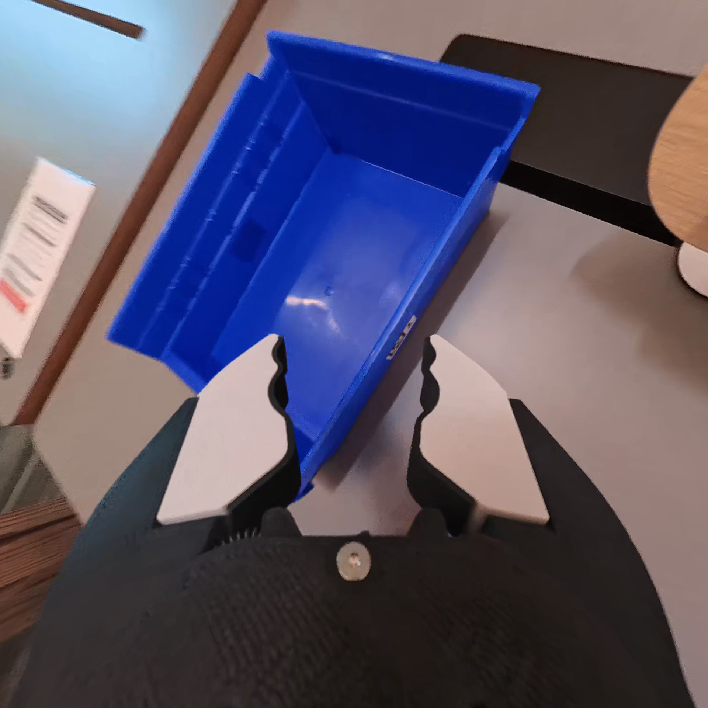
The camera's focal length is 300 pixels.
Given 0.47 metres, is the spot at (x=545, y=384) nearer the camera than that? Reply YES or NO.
YES.
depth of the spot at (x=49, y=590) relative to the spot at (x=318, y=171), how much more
0.282 metres.
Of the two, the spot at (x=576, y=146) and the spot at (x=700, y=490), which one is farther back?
The spot at (x=576, y=146).
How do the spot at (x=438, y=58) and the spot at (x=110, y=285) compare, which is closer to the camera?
The spot at (x=438, y=58).
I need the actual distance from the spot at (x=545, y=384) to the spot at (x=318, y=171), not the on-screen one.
0.302 metres.
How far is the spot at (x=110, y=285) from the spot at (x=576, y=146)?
0.566 metres.
